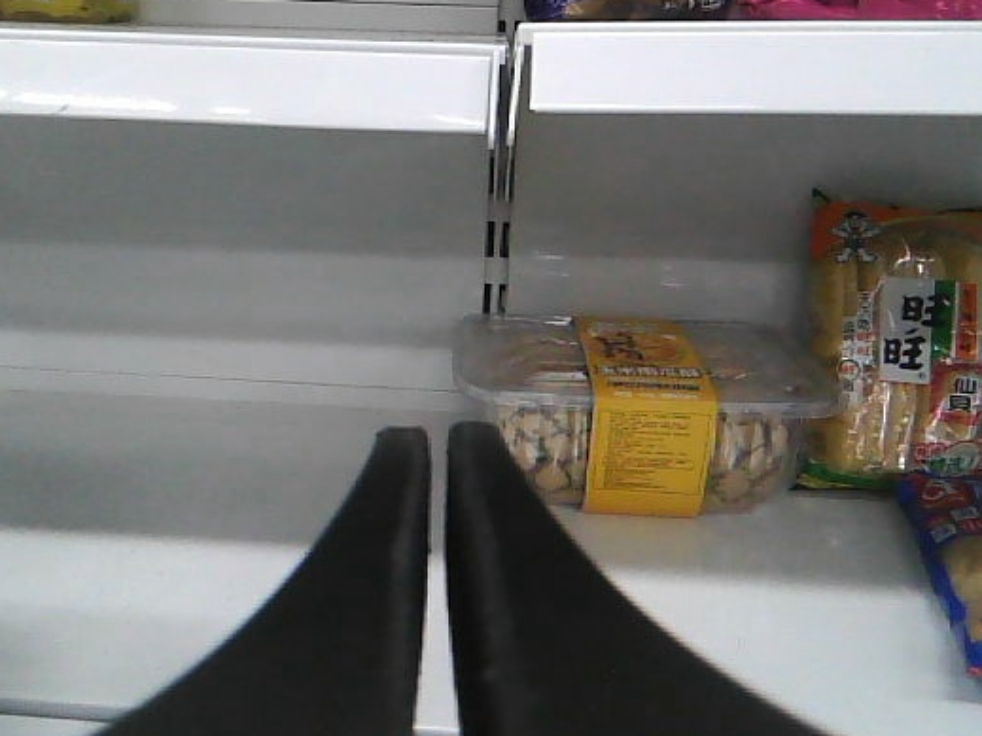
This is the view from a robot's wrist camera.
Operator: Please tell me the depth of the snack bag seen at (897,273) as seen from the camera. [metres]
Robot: I'd say 0.63m.
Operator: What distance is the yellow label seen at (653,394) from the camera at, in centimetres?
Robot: Depth: 56cm.
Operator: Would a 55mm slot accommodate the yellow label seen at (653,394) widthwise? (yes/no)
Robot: no
